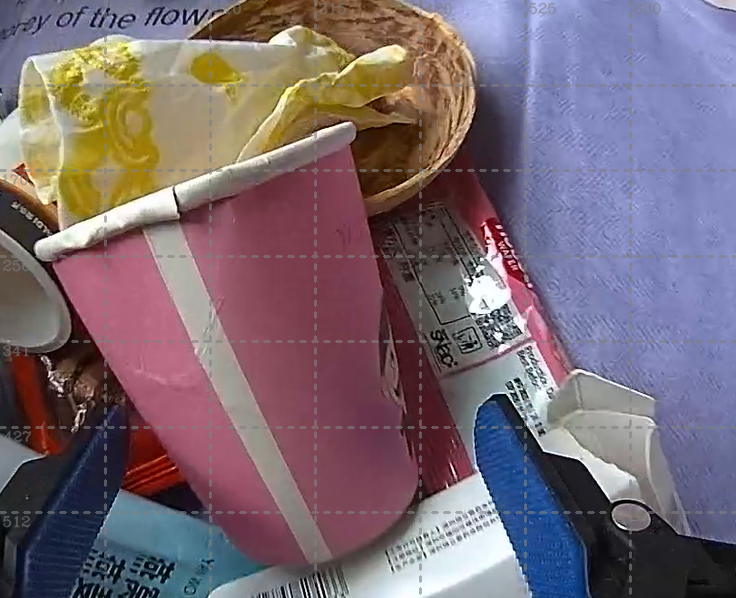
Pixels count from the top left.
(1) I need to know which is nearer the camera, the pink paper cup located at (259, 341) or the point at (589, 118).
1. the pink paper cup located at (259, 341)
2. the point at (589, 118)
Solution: 1
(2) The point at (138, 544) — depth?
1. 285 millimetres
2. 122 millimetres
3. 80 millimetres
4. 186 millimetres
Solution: 2
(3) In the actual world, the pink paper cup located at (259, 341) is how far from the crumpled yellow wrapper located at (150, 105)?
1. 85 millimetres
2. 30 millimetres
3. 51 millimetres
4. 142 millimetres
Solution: 3
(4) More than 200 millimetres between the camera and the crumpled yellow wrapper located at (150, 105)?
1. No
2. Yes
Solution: 1
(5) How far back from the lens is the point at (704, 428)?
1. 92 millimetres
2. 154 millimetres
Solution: 2
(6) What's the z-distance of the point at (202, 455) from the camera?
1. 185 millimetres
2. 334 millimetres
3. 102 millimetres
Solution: 3
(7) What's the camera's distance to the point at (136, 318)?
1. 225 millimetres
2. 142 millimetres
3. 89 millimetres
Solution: 3
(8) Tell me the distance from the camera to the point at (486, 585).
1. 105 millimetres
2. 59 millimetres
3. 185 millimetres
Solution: 1
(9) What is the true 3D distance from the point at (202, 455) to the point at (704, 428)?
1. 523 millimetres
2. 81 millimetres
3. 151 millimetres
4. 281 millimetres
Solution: 3
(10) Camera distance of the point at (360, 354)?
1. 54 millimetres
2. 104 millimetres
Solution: 2
